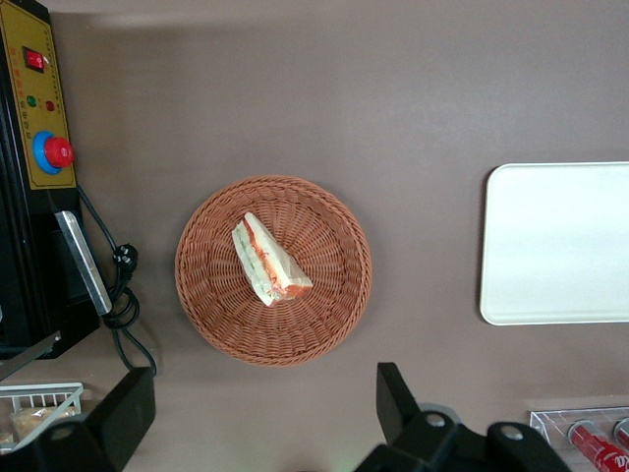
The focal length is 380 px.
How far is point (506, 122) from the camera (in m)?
0.58
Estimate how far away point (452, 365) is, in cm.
65.5
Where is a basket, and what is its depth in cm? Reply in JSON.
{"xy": [289, 333], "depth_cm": 62.8}
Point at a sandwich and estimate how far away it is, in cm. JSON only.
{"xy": [276, 277], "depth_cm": 50.0}
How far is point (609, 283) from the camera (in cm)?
62.9
